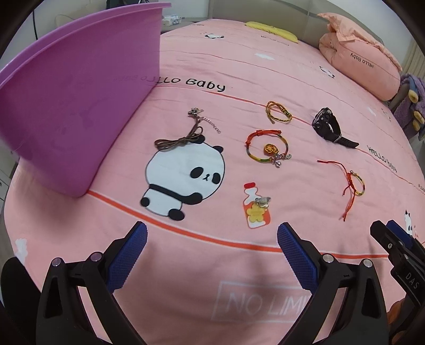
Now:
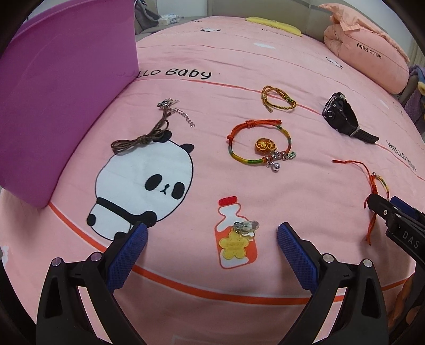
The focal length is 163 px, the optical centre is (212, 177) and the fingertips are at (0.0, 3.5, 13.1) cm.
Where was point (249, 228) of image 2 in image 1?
[264, 201]
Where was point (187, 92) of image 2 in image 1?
[209, 103]
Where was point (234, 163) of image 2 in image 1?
[251, 161]
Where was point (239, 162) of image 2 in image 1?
[255, 160]
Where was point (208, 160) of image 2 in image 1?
[233, 158]
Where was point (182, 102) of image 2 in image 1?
[207, 111]
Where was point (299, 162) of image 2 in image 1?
[294, 161]
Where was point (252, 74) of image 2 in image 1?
[258, 89]
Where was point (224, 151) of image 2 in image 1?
[244, 152]
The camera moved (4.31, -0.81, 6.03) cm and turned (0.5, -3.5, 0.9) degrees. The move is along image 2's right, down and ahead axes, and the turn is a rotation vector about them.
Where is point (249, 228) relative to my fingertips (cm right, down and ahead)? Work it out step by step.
In image 1: (264, 201)
Lens distortion: small
With the camera's turn undone = (264, 201) rotated by (-0.5, 3.5, -0.9) degrees = (276, 202)
Shift in x = 276 - 249 = 27 px
Pixels from centre = 276 - 212 = 64 px
Depth = (focal length * move right - pixels from centre * move ahead) / shift = (163 * 4.31 - 64 * 6.03) / 27 = (702.53 - 385.92) / 27 = 316.61 / 27 = 11.7 cm
Right of the camera: about 2.8 cm
Down from the camera: about 3.9 cm
From the fingertips = (right, down, depth) - fingertips = (2.8, 3.9, 11.7) - (0.0, 3.5, 13.1) = (2.8, 0.4, -1.4) cm
Between the fingers? maybe
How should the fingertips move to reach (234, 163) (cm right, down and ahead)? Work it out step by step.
In image 1: (251, 161)
Lens distortion: small
With the camera's turn undone = (251, 161) rotated by (-0.5, 3.5, -0.9) degrees = (261, 161)
Shift in x = 261 - 234 = 27 px
Pixels from centre = 261 - 212 = 49 px
Depth = (focal length * move right - pixels from centre * move ahead) / shift = (163 * 4.31 - 49 * 6.03) / 27 = (702.53 - 295.47) / 27 = 407.06 / 27 = 15.1 cm
Right of the camera = (x - centre x) * depth / focal length = (234 - 212) * 15.1 / 163 = 2.0 cm
Down from the camera = (y - centre y) * depth / focal length = (163 - 177) * 15.1 / 163 = -1.3 cm
From the fingertips = (right, down, depth) - fingertips = (2.0, -1.3, 15.1) - (0.0, 3.5, 13.1) = (2.0, -4.8, 2.0) cm
Between the fingers? no
